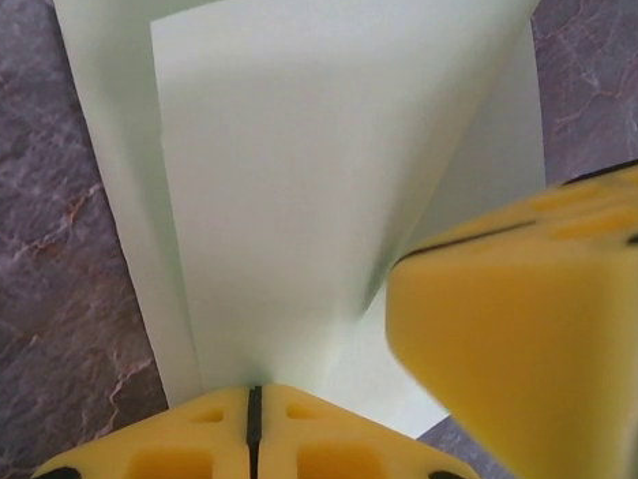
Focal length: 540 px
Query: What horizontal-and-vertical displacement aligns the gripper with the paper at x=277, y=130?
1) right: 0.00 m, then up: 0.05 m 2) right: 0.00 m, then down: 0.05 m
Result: 1
